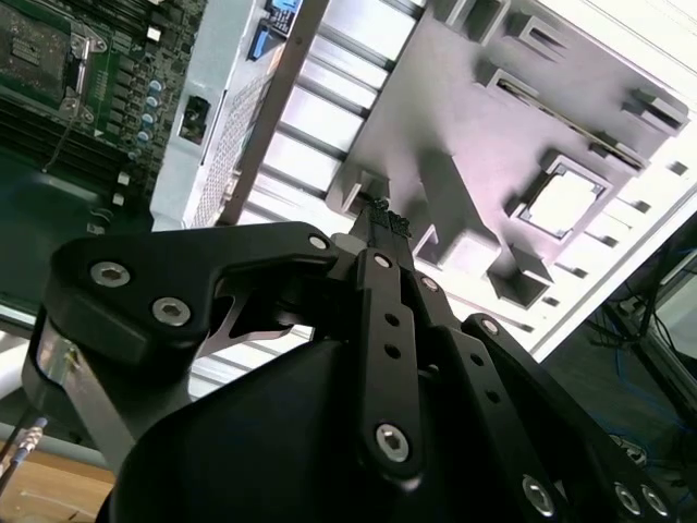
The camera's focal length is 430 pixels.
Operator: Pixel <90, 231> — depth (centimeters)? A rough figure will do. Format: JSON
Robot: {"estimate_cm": 33}
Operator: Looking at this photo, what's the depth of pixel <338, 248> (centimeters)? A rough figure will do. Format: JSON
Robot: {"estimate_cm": 13}
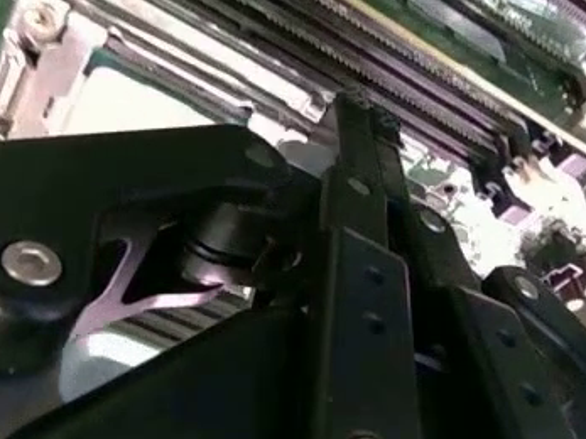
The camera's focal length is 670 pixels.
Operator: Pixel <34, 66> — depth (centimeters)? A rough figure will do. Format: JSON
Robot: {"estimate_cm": 16}
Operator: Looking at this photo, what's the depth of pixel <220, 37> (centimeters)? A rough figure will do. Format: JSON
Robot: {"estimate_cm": 16}
